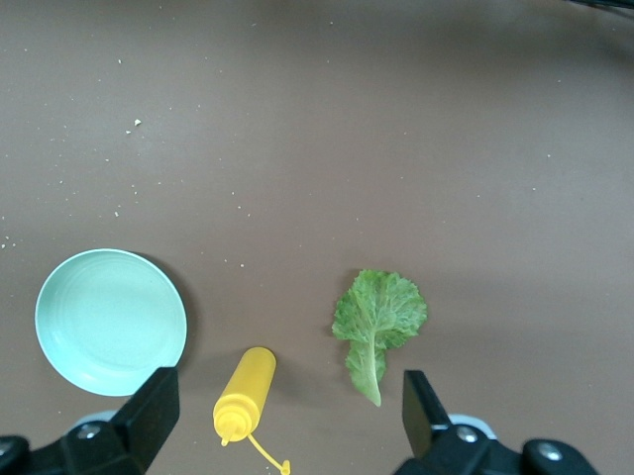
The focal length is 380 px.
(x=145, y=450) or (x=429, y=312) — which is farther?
(x=429, y=312)

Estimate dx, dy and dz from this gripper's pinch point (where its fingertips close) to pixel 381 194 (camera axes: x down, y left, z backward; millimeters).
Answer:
(-118, -91, -332)

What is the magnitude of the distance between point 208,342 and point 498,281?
0.399 meters

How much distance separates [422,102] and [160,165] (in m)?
0.345

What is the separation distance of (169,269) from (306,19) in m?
0.366

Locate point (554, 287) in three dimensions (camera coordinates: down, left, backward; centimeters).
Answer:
(6.4, -31.2, -50.6)

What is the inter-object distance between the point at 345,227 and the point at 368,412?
261mm

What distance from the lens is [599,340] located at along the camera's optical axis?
0.513m

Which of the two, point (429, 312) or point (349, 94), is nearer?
point (349, 94)

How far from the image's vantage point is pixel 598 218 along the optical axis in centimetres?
49.5

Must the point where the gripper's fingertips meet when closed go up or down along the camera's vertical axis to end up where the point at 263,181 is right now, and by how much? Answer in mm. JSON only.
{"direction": "up", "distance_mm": 134}

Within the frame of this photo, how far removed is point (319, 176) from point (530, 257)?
297 mm

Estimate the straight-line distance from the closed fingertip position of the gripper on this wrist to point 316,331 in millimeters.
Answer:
361

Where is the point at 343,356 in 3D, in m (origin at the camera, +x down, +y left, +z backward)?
(0.161, -0.032, -0.523)

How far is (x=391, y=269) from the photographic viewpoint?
508 mm

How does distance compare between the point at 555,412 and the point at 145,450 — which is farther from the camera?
the point at 555,412

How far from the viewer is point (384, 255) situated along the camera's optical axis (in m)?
0.506

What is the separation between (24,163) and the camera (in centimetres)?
49.8

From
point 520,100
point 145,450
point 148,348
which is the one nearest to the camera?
point 145,450

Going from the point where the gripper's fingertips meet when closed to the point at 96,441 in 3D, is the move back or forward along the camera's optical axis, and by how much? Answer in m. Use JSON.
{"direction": "back", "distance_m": 0.063}

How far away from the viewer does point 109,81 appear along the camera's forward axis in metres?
0.484

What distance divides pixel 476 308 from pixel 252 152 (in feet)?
1.183

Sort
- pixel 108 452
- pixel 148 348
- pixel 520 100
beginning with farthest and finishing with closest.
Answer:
pixel 148 348
pixel 520 100
pixel 108 452

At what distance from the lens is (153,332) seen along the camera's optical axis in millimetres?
517

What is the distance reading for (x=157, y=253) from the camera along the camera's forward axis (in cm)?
50.9

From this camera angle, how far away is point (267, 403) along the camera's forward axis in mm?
531

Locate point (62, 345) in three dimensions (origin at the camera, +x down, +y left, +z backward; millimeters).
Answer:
(144, 347, -513)
